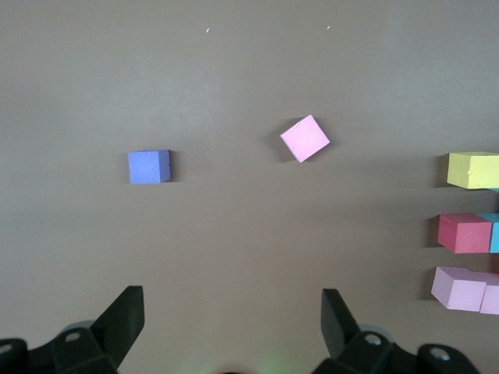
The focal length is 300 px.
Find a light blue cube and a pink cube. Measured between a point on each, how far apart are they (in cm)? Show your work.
Light blue cube: at (148, 165), depth ≈ 56.4 cm
Pink cube: at (458, 287), depth ≈ 56.7 cm
Gap across the image ≈ 62.8 cm
Depth gap = 56.7 - 56.4 = 0.3 cm
Total distance = sqrt(gap across the image^2 + depth gap^2) = sqrt(62.8^2 + 0.3^2) = 62.8 cm
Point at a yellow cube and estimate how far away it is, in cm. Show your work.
Location: (473, 171)
Edge pixels: (473, 152), (473, 188)
Size in the image = 188 - 152 = 36 px
Actual size ≈ 6.4 cm
Distance = focal length * actual size / size in the image = 300 * 6.4 / 36 = 53.3 cm
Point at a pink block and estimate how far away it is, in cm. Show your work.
Location: (306, 138)
Edge pixels: (290, 149), (320, 128)
Size in the image = sqrt((320 - 290)^2 + (149 - 128)^2) = 37 px
Actual size ≈ 6.3 cm
Distance = focal length * actual size / size in the image = 300 * 6.3 / 37 = 51.1 cm
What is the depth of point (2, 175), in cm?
63.7
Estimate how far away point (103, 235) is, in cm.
65.2
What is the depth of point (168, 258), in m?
0.65
